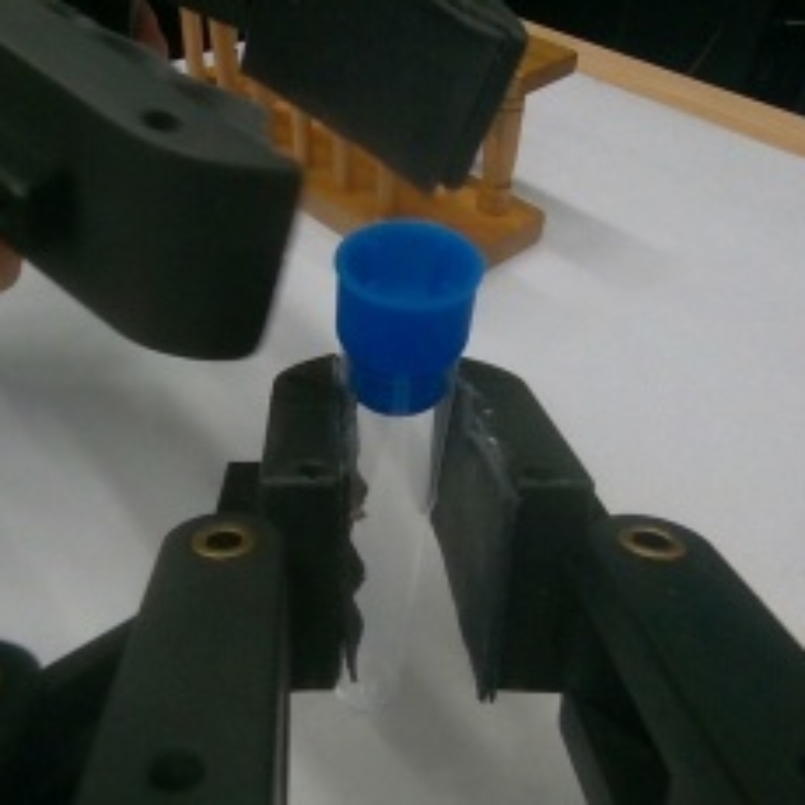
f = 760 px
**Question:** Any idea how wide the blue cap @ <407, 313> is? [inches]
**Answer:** 0.5

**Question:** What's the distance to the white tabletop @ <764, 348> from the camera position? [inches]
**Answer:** 11.6

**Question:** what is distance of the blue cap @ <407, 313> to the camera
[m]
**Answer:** 0.070

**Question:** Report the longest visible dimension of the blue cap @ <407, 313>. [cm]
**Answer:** 2.0

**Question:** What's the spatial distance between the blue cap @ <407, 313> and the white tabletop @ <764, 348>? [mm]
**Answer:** 278

